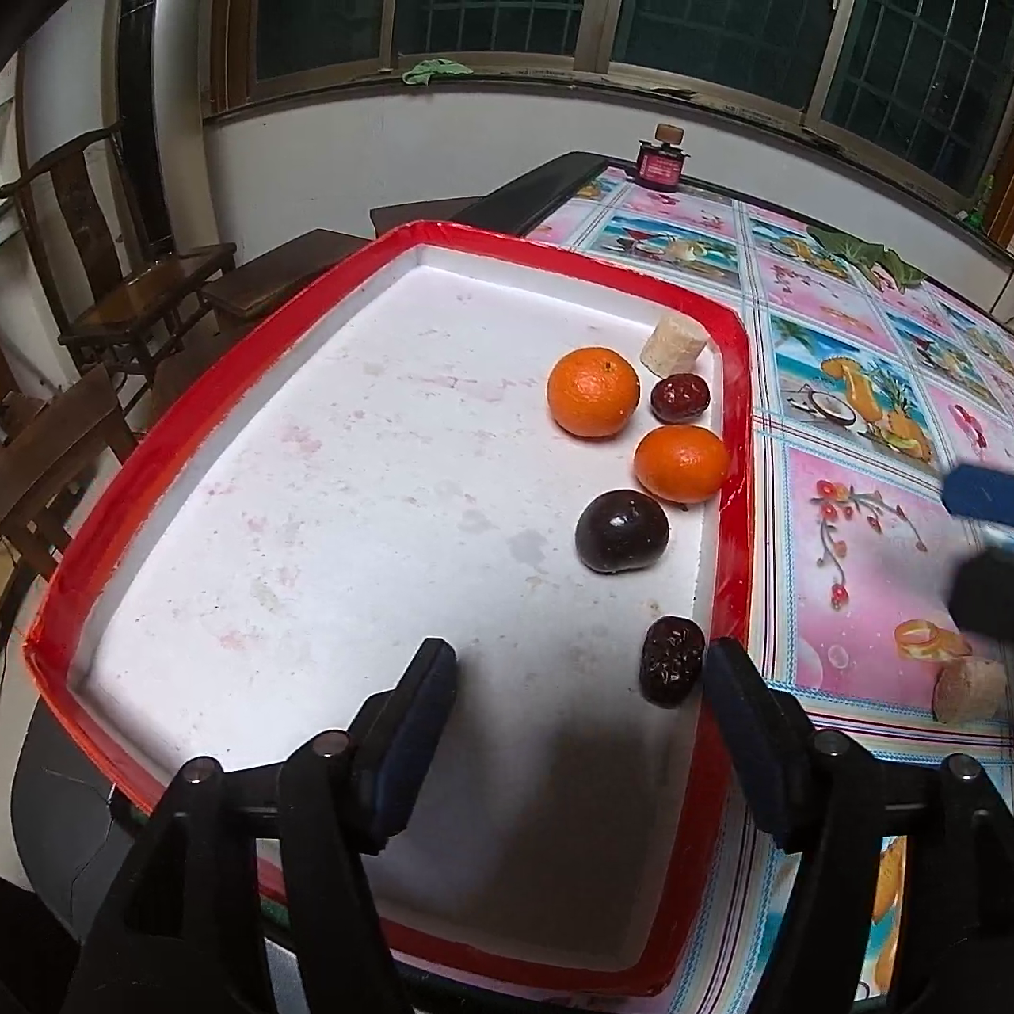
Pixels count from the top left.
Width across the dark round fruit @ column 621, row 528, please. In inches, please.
about 1.2 inches
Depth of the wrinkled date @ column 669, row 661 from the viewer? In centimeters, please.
about 13.4 centimeters
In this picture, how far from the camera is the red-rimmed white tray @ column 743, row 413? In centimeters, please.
about 19.5 centimeters
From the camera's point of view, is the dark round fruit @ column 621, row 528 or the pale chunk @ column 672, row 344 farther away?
the pale chunk
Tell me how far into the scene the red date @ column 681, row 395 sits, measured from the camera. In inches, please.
about 8.1 inches
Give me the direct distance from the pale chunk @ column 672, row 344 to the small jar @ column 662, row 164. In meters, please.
about 0.440 meters
